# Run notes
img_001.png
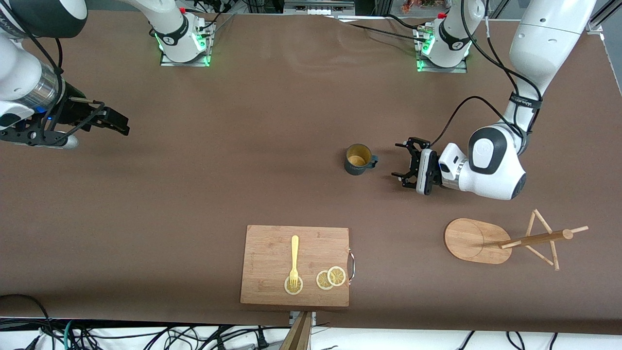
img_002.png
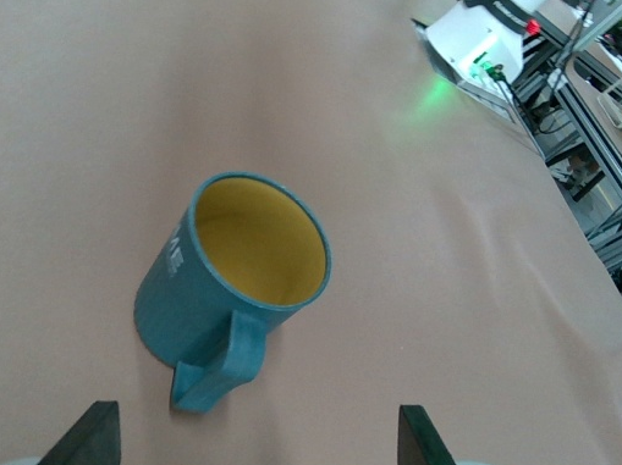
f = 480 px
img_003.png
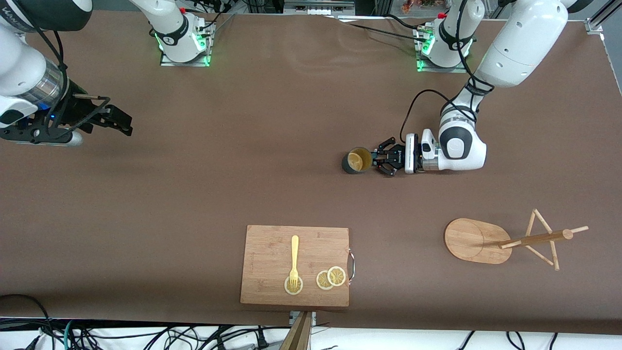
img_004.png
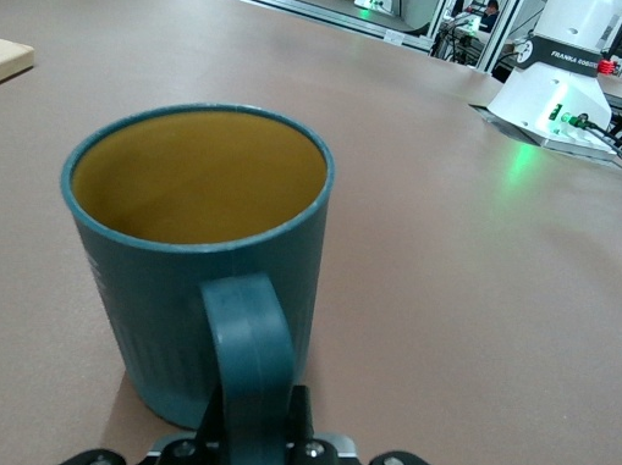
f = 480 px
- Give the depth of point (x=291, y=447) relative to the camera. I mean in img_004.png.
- 12.1 cm
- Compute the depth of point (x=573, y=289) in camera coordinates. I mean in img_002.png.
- 65.4 cm
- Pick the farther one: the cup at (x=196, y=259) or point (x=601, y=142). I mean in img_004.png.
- point (x=601, y=142)
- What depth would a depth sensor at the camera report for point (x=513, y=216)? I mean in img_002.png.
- 67.9 cm
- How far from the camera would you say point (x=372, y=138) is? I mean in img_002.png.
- 56.9 cm
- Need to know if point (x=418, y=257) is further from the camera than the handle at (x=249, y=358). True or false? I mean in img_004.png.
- true
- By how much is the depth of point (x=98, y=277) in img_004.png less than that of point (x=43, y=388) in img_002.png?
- 8.6 cm
